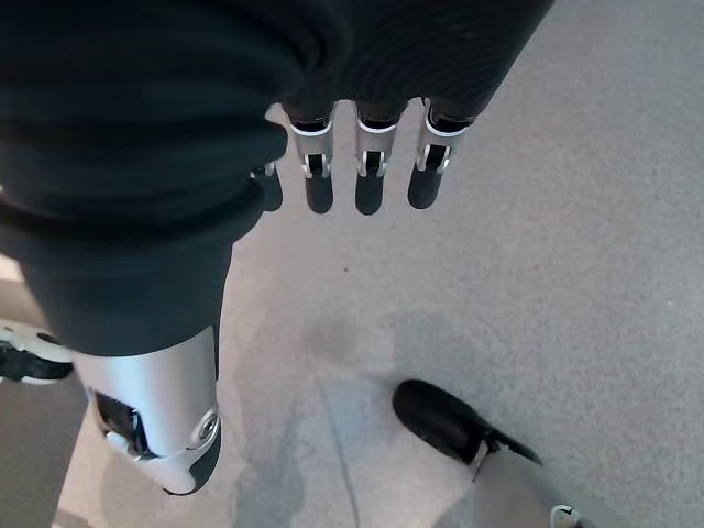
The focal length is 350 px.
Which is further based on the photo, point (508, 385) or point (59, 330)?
point (508, 385)

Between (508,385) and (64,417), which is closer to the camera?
(508,385)

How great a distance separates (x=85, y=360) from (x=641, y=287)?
60.7 cm

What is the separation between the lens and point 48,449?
552 mm

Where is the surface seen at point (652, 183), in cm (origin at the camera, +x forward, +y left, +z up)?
(49.5, -45.6, 14.1)

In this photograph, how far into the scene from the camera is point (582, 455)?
430 millimetres

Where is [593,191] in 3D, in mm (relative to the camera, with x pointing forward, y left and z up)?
(508, -379, 131)

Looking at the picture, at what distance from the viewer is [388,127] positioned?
15.2 cm

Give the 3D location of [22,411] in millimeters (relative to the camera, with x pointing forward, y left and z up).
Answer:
(582, 523, -220)

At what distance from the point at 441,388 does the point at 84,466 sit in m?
0.56

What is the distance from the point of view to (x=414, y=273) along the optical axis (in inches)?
20.85

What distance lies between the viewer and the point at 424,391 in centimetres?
46.1

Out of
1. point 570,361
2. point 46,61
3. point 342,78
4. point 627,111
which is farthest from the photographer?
point 627,111

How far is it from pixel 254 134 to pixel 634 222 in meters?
0.61

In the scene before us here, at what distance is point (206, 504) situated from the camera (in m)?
0.50

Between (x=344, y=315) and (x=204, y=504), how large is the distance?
33.6cm

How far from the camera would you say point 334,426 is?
49.5 cm

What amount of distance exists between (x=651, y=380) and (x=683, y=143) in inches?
13.79

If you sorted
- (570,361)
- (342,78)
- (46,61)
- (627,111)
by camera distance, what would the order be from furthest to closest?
(627,111)
(570,361)
(342,78)
(46,61)

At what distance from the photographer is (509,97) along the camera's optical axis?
0.57m

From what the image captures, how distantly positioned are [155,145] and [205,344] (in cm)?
7.1

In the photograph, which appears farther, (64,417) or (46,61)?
(64,417)

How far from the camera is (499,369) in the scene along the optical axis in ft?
1.56
